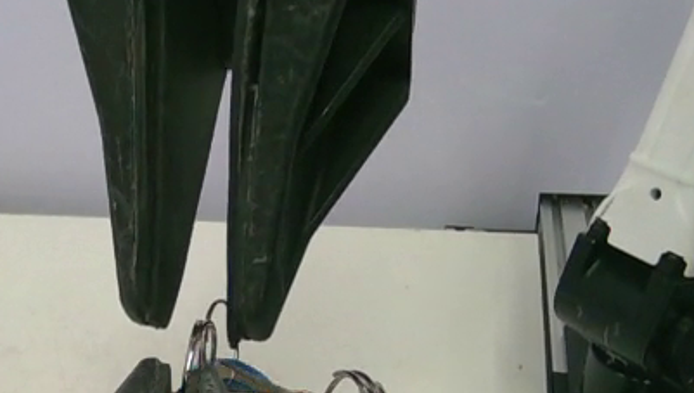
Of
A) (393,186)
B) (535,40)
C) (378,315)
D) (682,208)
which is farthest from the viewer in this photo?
(393,186)

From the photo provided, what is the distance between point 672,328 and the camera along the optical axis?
1.495 ft

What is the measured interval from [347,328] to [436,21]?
0.974 feet

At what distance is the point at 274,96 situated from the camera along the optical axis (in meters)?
0.14

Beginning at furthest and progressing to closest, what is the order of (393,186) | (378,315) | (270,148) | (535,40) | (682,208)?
(393,186) > (535,40) > (378,315) > (682,208) > (270,148)

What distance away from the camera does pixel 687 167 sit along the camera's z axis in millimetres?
439

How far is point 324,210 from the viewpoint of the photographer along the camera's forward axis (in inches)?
6.83

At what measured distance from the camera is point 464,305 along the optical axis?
2.207 feet

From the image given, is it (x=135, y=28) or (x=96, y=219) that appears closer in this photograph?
(x=135, y=28)

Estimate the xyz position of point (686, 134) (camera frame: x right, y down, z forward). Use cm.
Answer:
(17.5, -3.0, 44.0)

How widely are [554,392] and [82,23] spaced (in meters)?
0.51

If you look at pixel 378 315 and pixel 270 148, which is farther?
pixel 378 315

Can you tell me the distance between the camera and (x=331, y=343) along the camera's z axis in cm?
63.2

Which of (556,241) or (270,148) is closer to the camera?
(270,148)

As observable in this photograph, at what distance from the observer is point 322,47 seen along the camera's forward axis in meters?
0.14

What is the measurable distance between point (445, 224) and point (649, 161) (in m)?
0.39

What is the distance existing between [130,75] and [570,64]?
654 millimetres

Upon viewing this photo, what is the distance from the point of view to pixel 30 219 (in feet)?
2.77

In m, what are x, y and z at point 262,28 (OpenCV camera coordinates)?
(-0.016, -0.030, 0.139)

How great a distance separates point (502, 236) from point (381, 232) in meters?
0.12

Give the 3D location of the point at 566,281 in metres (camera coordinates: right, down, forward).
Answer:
(0.133, 0.054, 0.493)

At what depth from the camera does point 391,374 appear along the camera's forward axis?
596mm

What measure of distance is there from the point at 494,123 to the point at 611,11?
0.14 meters
